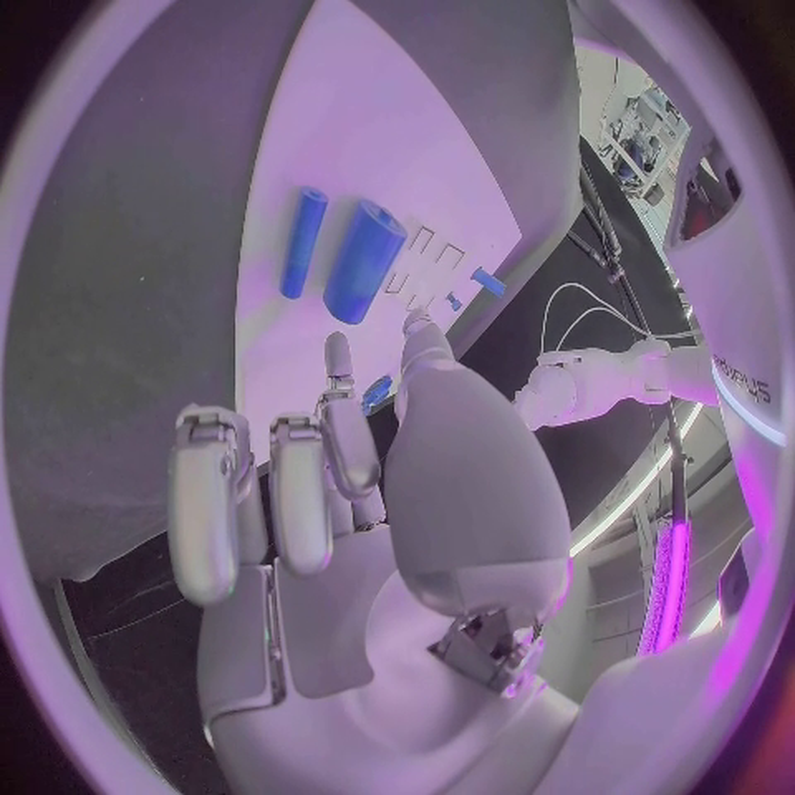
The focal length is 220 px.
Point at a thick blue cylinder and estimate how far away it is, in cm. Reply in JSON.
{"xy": [310, 211], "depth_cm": 8.5}
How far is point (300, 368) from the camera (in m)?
0.198
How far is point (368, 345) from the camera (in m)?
0.256
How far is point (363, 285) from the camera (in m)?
0.127
